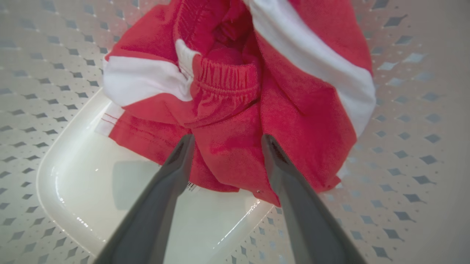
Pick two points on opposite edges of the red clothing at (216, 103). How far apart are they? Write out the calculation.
True size: about 17.1 cm
Edge pixels: (112, 103), (375, 103)
Size in the image = 375 - 112 = 263 px
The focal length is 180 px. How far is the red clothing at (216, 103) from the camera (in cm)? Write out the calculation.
Depth = focal length * true size / size in the image = 180 * 17.1 / 263 = 11.7 cm
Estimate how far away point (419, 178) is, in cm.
9.8
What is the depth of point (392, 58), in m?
0.103
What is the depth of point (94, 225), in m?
0.160
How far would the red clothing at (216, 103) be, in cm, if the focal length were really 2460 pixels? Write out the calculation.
Depth = focal length * true size / size in the image = 2460 * 17.1 / 263 = 159.9 cm
